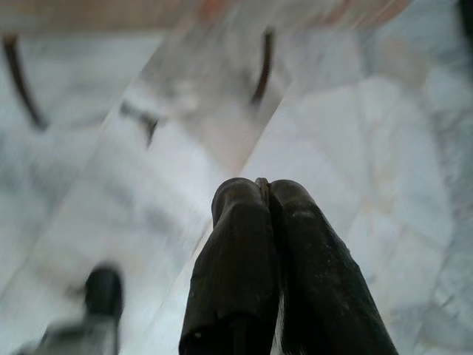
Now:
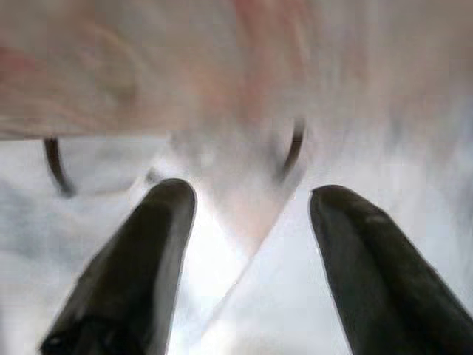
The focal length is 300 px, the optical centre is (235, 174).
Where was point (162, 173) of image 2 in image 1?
[136, 105]
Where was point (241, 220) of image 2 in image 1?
[219, 148]
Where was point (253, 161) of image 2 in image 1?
[228, 89]
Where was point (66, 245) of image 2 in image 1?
[43, 176]
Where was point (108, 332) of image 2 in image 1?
on the gripper
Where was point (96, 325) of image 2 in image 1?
on the gripper
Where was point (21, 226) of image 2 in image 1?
out of view
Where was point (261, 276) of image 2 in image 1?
hidden
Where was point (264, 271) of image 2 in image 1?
hidden
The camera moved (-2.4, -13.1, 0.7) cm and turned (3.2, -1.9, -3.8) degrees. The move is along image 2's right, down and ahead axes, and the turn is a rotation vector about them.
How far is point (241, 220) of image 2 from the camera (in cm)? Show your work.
Match in image 1: (219, 148)
Lens distortion: small
Without the rotation = (219, 148) rotated by (-3.2, 1.9, 3.8) degrees = (230, 164)
Shift in y = 164 - 220 = -56 px
Pixels from centre = 164 - 174 = -10 px
Depth = (focal length · move down - pixels from centre · move ahead) / shift = (300 · (-13.1) - (-10) · 0.7) / (-56) = (-3930 - (-7)) / (-56) = -3923 / (-56) = 70.1 cm
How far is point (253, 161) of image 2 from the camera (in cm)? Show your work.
Match in image 1: (228, 89)
Lens distortion: small
Without the rotation = (228, 89) rotated by (-3.2, 1.9, 3.8) degrees = (243, 107)
Shift in y = 107 - 161 = -54 px
Pixels from centre = 107 - 174 = -67 px
Depth = (focal length · move down - pixels from centre · move ahead) / shift = (300 · (-13.1) - (-67) · 0.7) / (-54) = (-3930 - (-46.9)) / (-54) = -3883.1 / (-54) = 71.9 cm
